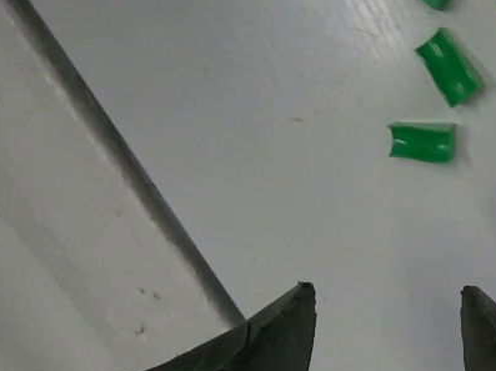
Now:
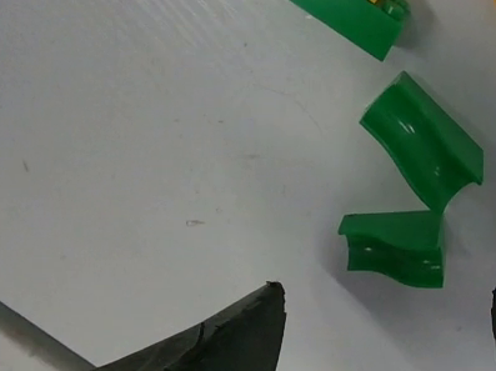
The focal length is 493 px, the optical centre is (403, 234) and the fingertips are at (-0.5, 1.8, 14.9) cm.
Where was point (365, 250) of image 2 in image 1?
[402, 143]
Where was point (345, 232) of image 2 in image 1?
[391, 128]
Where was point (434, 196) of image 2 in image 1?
[453, 99]
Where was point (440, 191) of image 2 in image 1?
[458, 97]
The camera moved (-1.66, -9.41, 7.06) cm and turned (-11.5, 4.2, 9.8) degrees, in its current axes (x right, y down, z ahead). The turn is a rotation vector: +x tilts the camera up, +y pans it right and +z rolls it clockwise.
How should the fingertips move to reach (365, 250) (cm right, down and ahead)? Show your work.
In image 1: (402, 143)
Lens distortion: small
Without the rotation = (402, 143) rotated by (11.5, -4.2, -9.8) degrees = (339, 40)
Parallax in y = 40 − 250 = -210 px
Pixels from centre = 40 − 234 = -194 px
Depth = (focal length × move down − pixels from centre × move ahead) ÷ parallax = (493 × (-9.41) − (-194) × 7.06) ÷ (-210) = (-4639.13 − (-1369.64)) ÷ (-210) = -3269.49 ÷ (-210) = 15.6 cm
Right of the camera = (x − centre x) × depth ÷ focal length = (365 − 403) × 15.6 ÷ 493 = -1.2 cm
Down from the camera = (y − centre y) × depth ÷ focal length = (250 − 234) × 15.6 ÷ 493 = 0.5 cm
From the fingertips = (right, down, depth) − fingertips = (-1.2, 0.5, 15.6) − (-0.5, 1.8, 14.9) = (-0.7, -1.3, 0.7) cm
Between the fingers? maybe
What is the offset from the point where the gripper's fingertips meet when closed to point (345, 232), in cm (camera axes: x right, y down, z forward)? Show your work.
In image 1: (391, 128)
Lens distortion: small
Without the rotation = (391, 128) rotated by (11.5, -4.2, -9.8) degrees = (325, 25)
Parallax in y = 25 − 232 = -207 px
Pixels from centre = 25 − 234 = -209 px
Depth = (focal length × move down − pixels from centre × move ahead) ÷ parallax = (493 × (-9.41) − (-209) × 7.06) ÷ (-207) = (-4639.13 − (-1475.54)) ÷ (-207) = -3163.59 ÷ (-207) = 15.3 cm
Right of the camera = (x − centre x) × depth ÷ focal length = (345 − 403) × 15.3 ÷ 493 = -1.8 cm
Down from the camera = (y − centre y) × depth ÷ focal length = (232 − 234) × 15.3 ÷ 493 = -0.1 cm
From the fingertips = (right, down, depth) − fingertips = (-1.8, -0.1, 15.3) − (-0.5, 1.8, 14.9) = (-1.3, -1.9, 0.4) cm
Between the fingers? no
